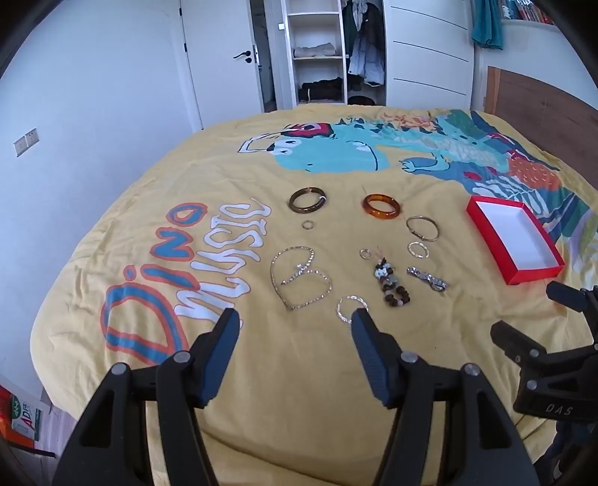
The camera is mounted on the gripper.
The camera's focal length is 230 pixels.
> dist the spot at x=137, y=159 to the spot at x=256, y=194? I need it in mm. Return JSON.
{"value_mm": 1611}
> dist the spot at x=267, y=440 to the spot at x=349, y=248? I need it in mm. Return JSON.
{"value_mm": 276}
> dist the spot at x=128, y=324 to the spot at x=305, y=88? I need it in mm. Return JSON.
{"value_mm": 1741}
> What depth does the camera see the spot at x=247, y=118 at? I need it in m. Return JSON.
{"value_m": 0.89}
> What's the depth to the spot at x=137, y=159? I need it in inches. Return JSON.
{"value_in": 54}
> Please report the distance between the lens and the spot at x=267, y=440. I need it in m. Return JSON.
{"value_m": 0.16}
